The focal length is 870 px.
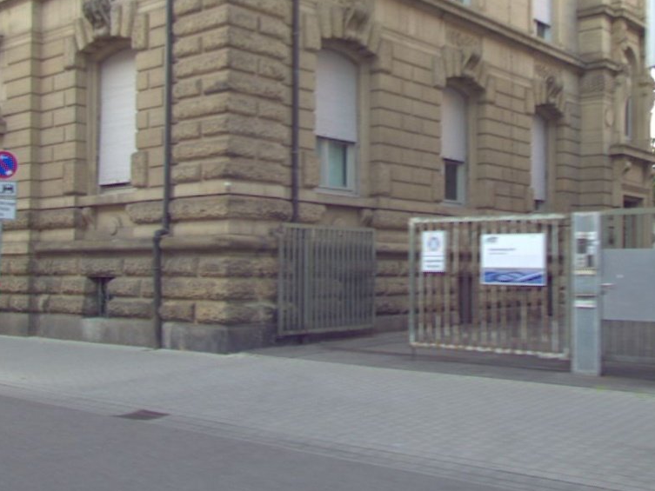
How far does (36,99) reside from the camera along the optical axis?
61.2ft

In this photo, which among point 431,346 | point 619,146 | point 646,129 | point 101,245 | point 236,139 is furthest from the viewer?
point 646,129

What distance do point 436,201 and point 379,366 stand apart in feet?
24.9

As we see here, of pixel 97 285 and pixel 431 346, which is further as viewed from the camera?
pixel 97 285

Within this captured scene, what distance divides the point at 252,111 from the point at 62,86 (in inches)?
216

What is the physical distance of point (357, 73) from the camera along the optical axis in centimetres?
1835

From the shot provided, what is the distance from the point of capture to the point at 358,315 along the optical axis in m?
17.0

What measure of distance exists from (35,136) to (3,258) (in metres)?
2.72

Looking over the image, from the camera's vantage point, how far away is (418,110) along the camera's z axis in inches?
758

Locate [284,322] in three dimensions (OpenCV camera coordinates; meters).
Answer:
(-0.75, 1.32, 15.26)

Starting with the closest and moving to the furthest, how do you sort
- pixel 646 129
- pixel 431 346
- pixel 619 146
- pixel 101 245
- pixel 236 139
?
pixel 236 139 < pixel 431 346 < pixel 101 245 < pixel 619 146 < pixel 646 129

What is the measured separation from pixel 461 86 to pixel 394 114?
341 centimetres

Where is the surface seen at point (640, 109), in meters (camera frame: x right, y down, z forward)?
(9.84, -4.17, 27.38)

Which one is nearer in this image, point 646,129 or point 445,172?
point 445,172

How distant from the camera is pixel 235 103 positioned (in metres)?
14.7

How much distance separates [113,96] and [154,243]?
3907 millimetres

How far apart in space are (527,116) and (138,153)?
11013mm

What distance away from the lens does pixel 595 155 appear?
2543cm

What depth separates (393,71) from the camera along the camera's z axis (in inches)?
729

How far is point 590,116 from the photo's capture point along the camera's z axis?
1007 inches

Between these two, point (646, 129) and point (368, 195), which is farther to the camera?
point (646, 129)

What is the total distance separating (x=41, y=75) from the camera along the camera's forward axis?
18.8m

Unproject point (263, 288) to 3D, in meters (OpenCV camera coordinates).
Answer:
(-1.12, 0.73, 15.05)
